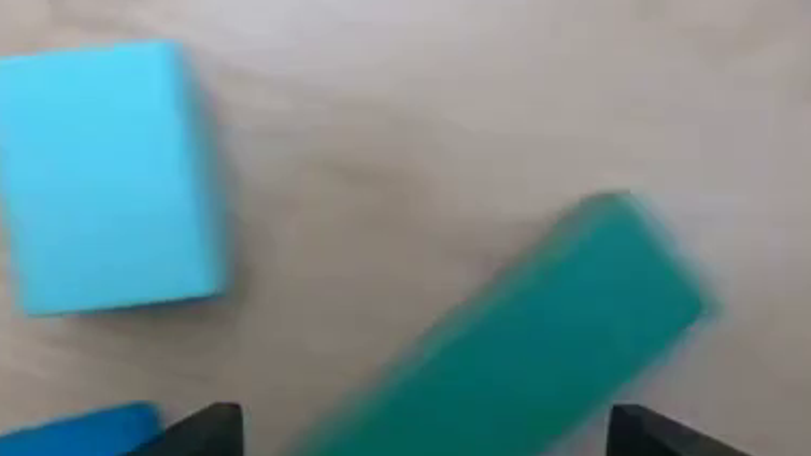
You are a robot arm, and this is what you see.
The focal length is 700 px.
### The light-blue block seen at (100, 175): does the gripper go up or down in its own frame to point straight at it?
up

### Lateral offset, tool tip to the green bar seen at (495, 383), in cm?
1 cm to the right

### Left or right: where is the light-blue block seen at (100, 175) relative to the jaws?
left

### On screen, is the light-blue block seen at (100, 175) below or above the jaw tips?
above

